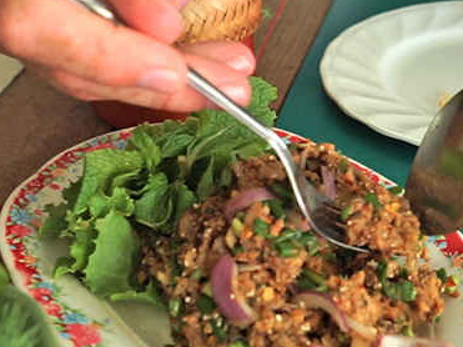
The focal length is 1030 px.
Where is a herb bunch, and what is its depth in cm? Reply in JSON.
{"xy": [149, 192], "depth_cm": 50.2}
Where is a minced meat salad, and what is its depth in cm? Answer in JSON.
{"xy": [258, 266], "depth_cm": 45.1}
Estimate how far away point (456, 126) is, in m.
0.485
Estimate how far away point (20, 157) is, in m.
0.583
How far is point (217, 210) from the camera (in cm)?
47.8
